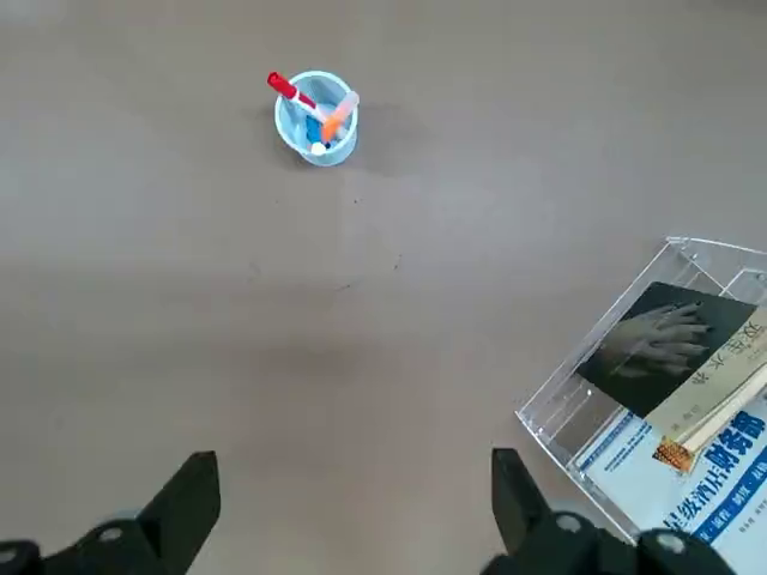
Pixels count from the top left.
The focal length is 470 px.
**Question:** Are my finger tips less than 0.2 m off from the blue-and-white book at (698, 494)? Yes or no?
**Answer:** No

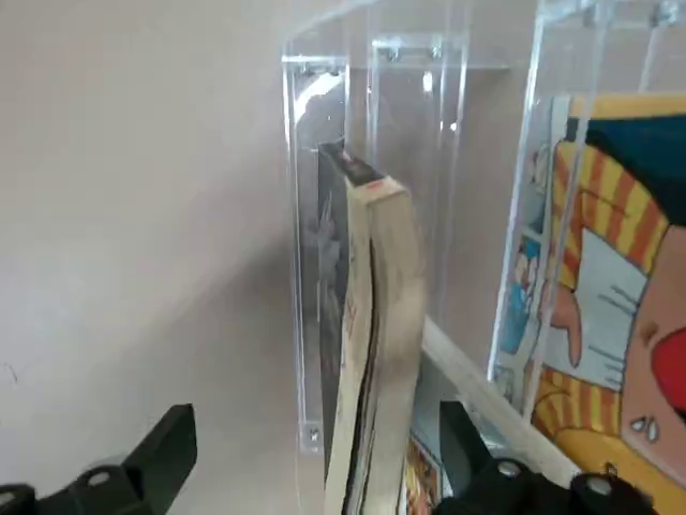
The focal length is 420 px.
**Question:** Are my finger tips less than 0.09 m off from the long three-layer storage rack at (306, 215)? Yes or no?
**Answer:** No

